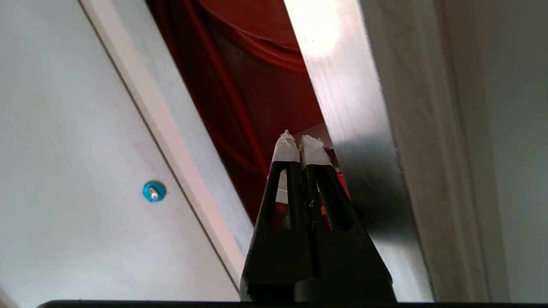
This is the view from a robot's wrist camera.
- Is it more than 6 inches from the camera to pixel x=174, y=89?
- Yes.
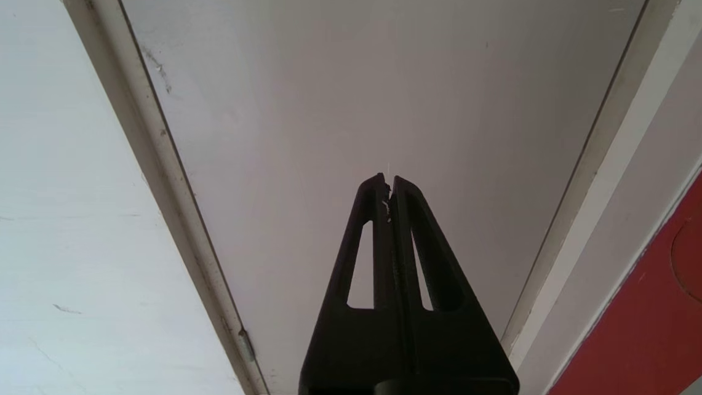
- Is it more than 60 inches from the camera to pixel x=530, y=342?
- No.
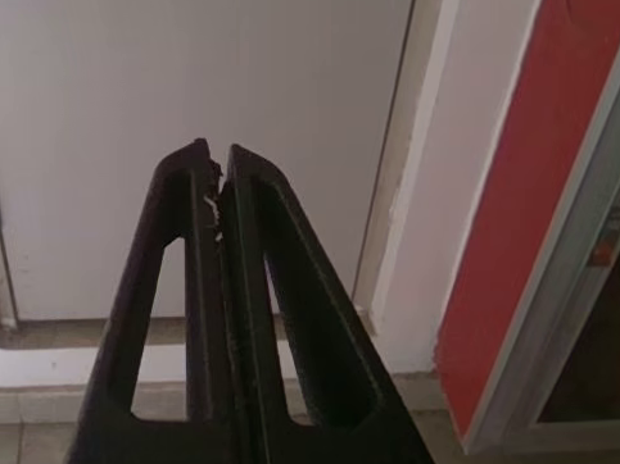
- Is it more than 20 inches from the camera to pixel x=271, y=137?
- Yes.
